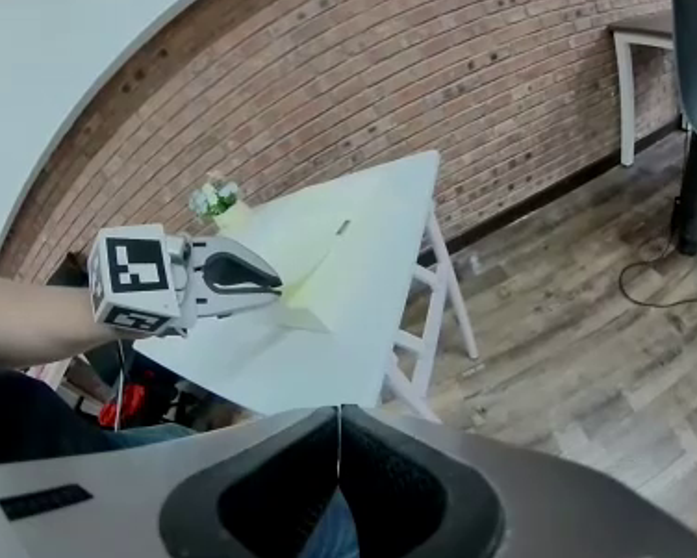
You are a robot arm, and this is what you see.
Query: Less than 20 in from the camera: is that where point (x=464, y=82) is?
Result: nope
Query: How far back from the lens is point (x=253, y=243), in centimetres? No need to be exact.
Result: 74 cm
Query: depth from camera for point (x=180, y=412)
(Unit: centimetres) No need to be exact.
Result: 134 cm
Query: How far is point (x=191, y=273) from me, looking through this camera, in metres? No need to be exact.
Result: 0.27 m
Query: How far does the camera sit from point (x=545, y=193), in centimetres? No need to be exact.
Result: 126 cm
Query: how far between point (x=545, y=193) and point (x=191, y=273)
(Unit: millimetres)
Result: 1602 mm
